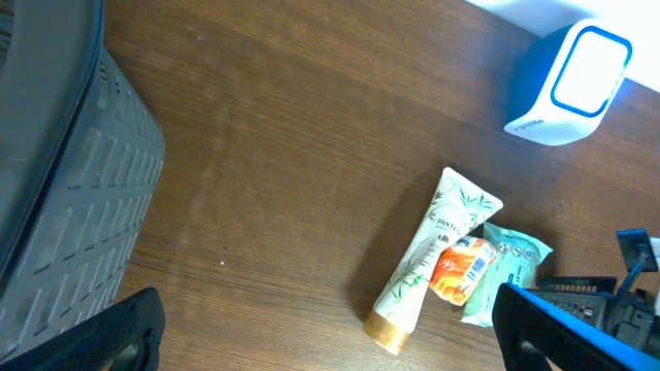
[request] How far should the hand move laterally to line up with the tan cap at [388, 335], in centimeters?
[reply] 6.1 cm right
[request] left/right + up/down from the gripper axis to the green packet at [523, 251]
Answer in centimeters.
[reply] 22.1 cm right and 16.3 cm down
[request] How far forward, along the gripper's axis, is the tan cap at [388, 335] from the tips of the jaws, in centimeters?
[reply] about 17.7 cm
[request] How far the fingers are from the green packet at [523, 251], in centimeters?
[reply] about 36.5 cm
